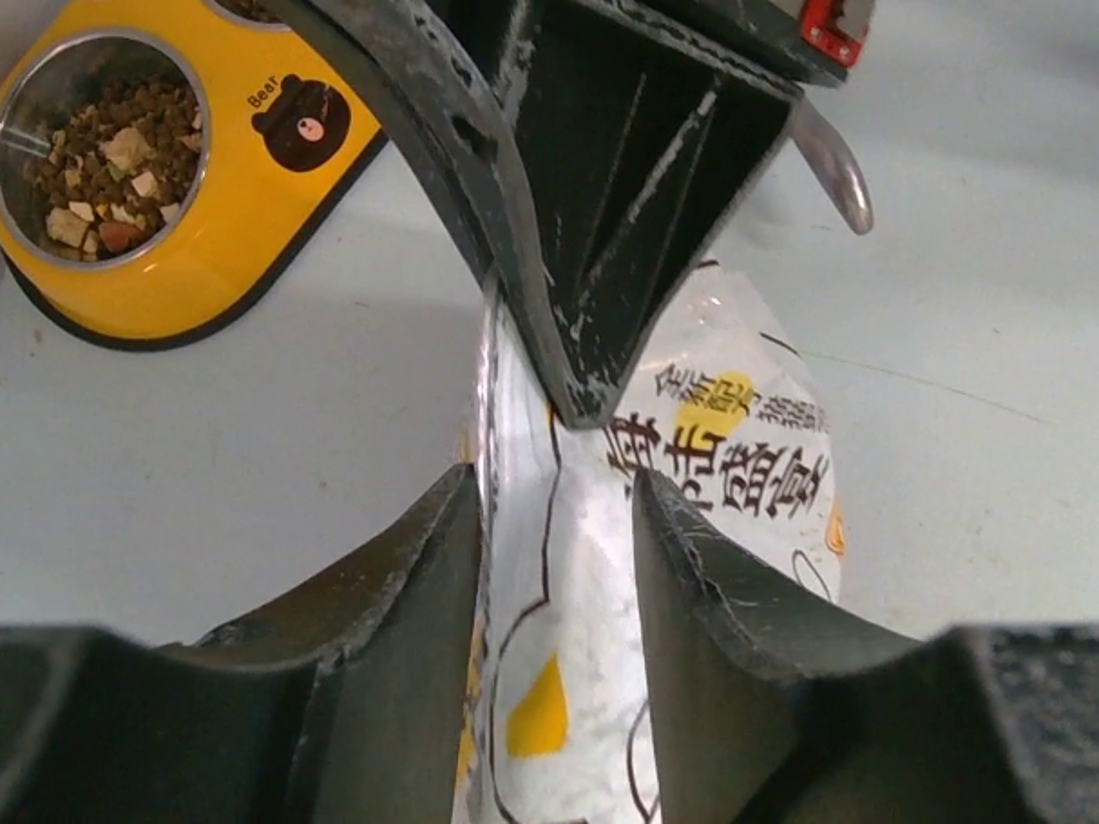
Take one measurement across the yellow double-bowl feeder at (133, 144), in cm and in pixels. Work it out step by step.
Actual span ≈ 18.9 cm
Endpoints: (25, 55), (284, 267)
Span in pixels = √((284 - 25)² + (267 - 55)²) = 335 px
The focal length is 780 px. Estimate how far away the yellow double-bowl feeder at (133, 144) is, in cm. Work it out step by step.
Distance = focal length · actual span / span in pixels = 780 · 18.9 / 335 = 44.0 cm
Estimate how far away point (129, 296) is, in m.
0.437
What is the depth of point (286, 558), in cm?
44.2
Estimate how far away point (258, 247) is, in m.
0.446
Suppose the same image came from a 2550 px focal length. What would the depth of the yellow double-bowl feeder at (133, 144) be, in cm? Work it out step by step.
Distance = focal length · actual span / span in pixels = 2550 · 18.9 / 335 = 143.9 cm
